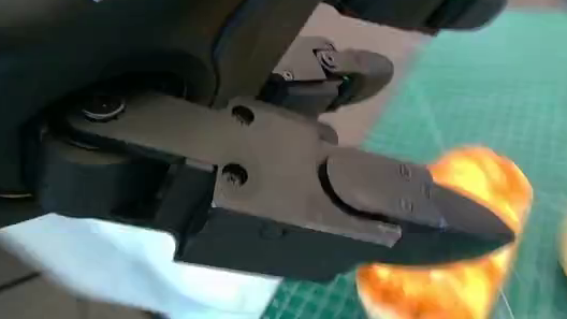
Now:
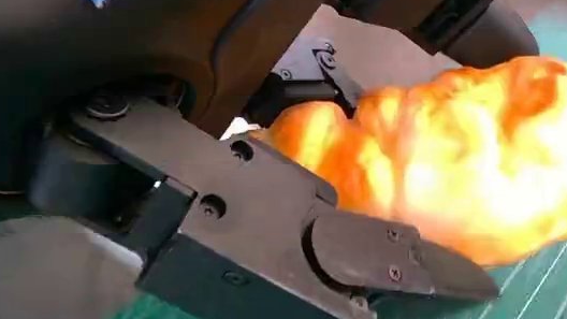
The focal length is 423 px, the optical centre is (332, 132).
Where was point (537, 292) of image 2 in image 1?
hidden
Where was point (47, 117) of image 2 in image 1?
on the gripper
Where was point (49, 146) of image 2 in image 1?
on the gripper
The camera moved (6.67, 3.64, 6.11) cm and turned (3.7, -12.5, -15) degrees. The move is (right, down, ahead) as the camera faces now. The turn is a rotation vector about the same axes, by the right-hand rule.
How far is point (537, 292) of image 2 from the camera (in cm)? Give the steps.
Match in image 1: hidden, so can't triangulate
Estimated depth ~ 15.8 cm
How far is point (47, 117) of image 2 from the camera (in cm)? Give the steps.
Match in image 1: it moves with the camera, so can't triangulate
Estimated depth ~ 5.8 cm
